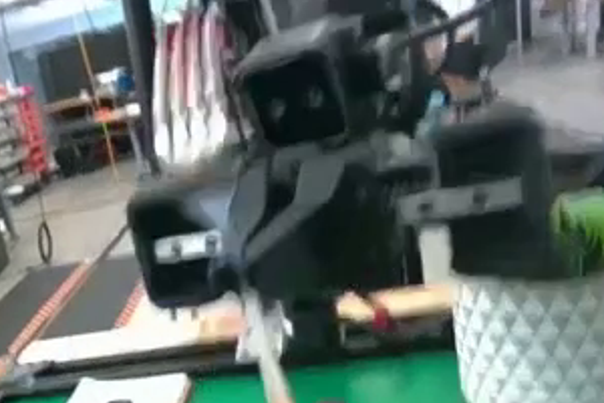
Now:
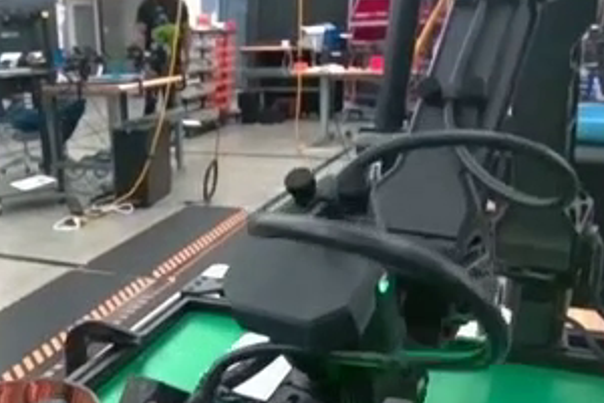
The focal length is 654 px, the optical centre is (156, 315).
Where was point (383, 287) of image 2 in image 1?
moved
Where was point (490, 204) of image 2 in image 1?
moved
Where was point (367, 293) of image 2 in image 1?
moved
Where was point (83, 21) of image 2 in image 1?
out of view
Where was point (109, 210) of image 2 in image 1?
out of view
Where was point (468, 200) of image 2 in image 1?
moved
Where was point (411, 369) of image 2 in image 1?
moved
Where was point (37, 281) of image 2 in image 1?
out of view
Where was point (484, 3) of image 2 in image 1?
moved
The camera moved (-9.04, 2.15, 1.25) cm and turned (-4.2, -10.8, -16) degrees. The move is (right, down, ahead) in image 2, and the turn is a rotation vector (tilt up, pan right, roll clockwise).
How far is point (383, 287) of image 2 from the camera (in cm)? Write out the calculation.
In image 1: it moved, so can't triangulate
Estimated depth ≈ 26.0 cm
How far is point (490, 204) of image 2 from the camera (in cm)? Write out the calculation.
In image 1: it moved, so can't triangulate
Estimated depth ≈ 33.5 cm
